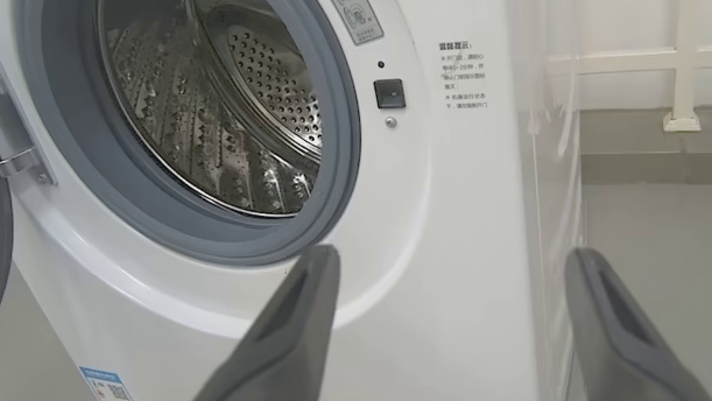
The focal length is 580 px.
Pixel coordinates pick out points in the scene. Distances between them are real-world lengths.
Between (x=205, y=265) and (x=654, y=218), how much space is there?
82.1cm

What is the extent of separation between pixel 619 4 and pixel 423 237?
917mm

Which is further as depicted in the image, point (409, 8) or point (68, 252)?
point (68, 252)

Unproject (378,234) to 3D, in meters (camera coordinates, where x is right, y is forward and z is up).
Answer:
(0.019, 0.496, -0.030)

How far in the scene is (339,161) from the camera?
47.4 cm

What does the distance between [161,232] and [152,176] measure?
7.7cm

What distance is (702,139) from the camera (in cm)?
109.1

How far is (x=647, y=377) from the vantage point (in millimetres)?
71

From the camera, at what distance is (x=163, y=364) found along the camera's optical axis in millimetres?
690

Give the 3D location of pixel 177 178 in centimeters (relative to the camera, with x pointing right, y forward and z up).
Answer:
(-19.7, 67.3, 2.4)

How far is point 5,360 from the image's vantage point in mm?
1096

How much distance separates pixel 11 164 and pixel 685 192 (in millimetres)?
1093

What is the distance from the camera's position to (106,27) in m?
0.620

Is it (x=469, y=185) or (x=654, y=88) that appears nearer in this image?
(x=469, y=185)

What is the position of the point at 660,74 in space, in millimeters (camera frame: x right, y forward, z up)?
(649, 1164, 274)

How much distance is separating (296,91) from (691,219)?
73.6 cm

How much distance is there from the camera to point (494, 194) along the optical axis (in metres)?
0.412

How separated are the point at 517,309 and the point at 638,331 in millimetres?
389

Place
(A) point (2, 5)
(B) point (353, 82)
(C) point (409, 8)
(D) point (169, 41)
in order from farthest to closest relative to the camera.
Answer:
(D) point (169, 41) > (A) point (2, 5) > (B) point (353, 82) > (C) point (409, 8)

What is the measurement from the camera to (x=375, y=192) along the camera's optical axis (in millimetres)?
478

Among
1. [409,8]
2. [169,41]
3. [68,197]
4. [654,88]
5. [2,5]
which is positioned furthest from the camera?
[654,88]

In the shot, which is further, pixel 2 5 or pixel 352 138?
pixel 2 5

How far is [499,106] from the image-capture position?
380mm
